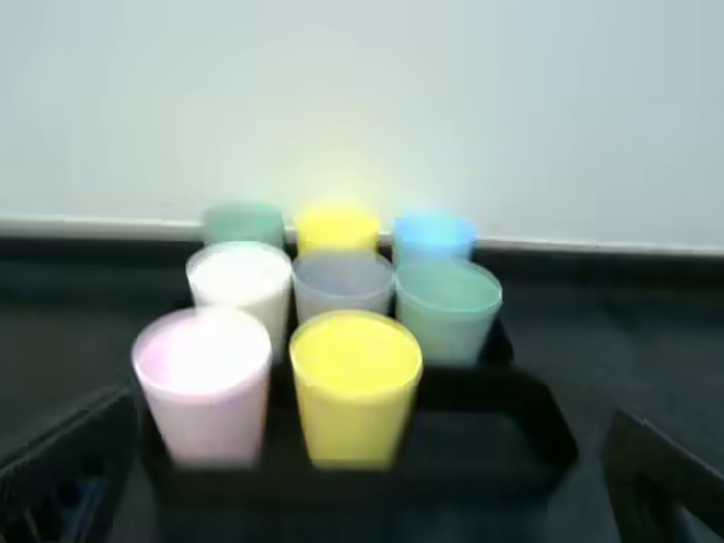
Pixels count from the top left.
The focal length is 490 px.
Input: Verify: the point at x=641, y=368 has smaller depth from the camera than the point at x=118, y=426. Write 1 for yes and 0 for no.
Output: 0
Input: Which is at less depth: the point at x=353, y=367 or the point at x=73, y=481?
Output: the point at x=73, y=481
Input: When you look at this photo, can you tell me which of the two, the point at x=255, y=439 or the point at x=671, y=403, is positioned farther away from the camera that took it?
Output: the point at x=671, y=403
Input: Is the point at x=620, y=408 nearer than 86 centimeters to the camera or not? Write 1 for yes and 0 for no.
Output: 1
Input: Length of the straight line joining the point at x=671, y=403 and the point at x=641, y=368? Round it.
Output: about 4 centimeters
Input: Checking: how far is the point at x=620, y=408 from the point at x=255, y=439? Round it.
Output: about 28 centimeters
